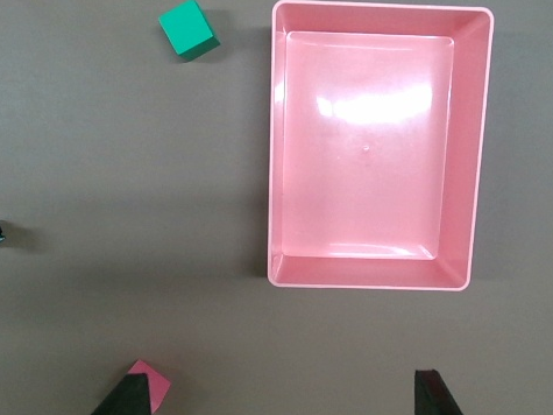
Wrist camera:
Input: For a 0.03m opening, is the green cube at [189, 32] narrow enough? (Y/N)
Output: N
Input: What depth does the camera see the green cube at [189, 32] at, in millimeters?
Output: 529mm, roughly.
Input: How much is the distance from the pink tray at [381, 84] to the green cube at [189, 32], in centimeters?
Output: Just about 24.7cm.
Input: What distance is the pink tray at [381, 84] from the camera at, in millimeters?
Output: 588mm.
